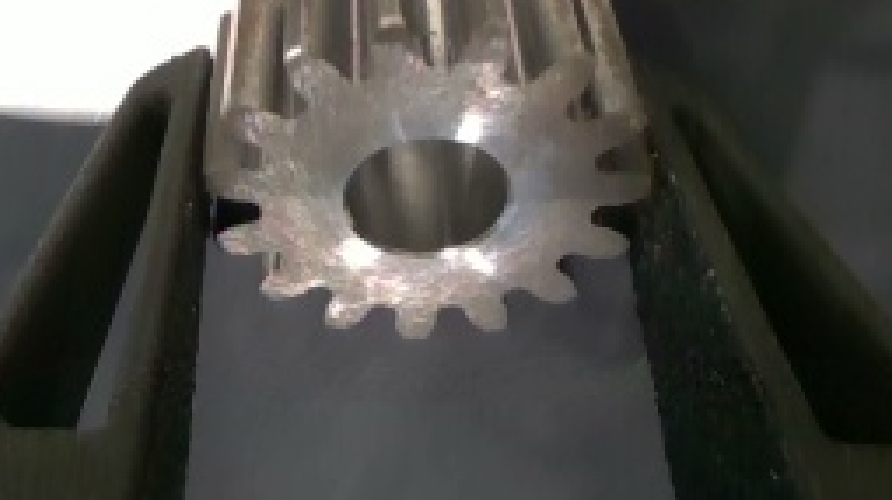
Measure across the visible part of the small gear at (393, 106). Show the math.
Actual span ≈ 3.7 cm
Edges: (215, 106), (638, 106)
Span in the image = 638 - 215 = 423 px
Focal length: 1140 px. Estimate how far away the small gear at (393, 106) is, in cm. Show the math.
Distance from the camera = focal length * actual span / span in the image = 1140 * 3.7 / 423 = 10.0 cm
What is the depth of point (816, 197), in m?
0.18
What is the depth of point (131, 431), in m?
0.07
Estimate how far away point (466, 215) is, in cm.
10.9
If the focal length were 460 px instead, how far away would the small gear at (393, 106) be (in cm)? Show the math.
Distance from the camera = focal length * actual span / span in the image = 460 * 3.7 / 423 = 4.0 cm
